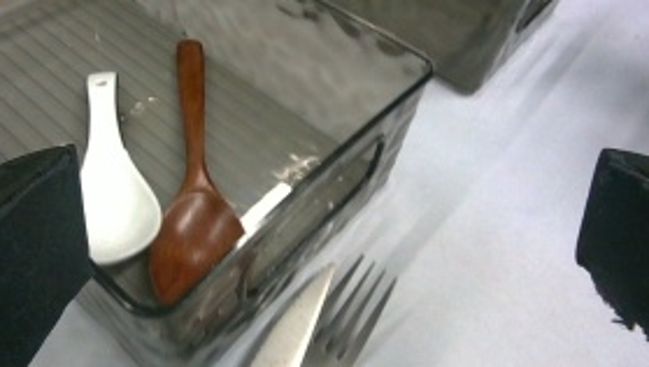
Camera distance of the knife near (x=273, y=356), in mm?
192 mm.
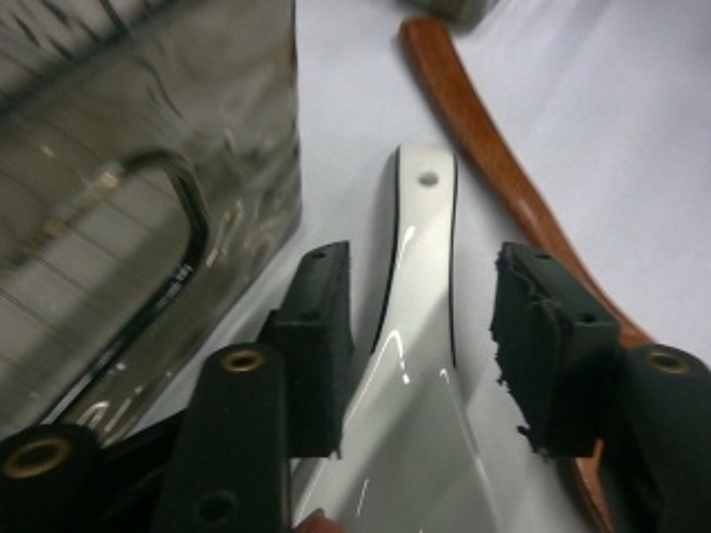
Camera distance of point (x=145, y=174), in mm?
64 mm.
